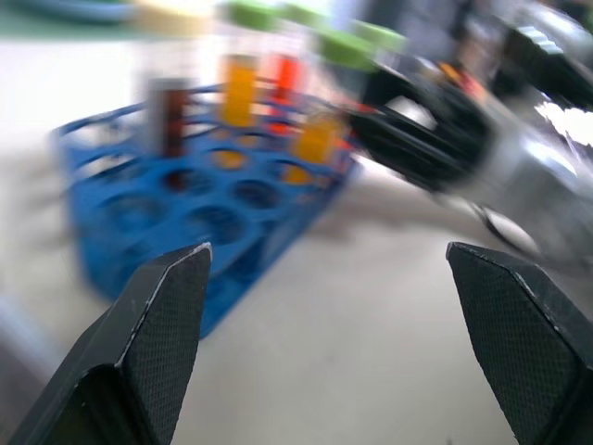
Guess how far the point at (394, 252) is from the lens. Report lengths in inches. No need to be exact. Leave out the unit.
10
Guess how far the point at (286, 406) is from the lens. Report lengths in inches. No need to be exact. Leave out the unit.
6
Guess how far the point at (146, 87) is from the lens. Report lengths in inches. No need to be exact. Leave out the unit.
7
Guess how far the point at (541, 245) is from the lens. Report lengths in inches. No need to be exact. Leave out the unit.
11
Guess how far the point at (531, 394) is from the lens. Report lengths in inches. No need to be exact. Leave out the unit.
3
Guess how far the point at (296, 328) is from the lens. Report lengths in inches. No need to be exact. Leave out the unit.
7
